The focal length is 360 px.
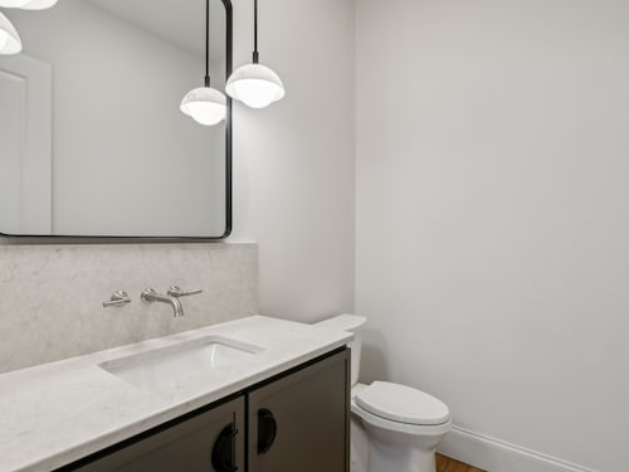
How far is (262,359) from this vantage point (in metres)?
1.01

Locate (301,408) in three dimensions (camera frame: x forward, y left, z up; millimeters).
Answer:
(1056, 39, -509)

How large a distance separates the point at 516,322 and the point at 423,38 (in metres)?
1.63

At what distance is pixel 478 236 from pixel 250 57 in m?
1.42

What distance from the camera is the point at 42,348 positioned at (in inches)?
38.1

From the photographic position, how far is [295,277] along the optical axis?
1879mm

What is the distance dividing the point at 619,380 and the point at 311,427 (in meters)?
1.40

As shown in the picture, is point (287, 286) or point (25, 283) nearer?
point (25, 283)

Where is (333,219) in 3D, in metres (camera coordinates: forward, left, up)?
(2.17, -0.12, 0.10)

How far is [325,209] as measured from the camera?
210 cm

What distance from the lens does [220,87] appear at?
1.51m

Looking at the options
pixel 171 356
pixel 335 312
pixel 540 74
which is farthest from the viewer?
pixel 335 312

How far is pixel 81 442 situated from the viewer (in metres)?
0.59

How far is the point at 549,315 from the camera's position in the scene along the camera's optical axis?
172cm

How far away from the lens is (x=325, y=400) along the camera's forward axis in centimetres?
115

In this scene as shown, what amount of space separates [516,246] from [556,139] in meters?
0.52

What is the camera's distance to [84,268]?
3.47 ft

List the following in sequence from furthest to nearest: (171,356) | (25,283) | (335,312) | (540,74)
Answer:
(335,312) → (540,74) → (171,356) → (25,283)

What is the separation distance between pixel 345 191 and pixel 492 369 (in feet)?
4.17

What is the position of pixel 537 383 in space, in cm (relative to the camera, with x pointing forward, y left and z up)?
(174, -107, -71)

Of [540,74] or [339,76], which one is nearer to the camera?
[540,74]

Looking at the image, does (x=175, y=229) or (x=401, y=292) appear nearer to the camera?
(x=175, y=229)

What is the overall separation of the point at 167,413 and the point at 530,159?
6.06 feet
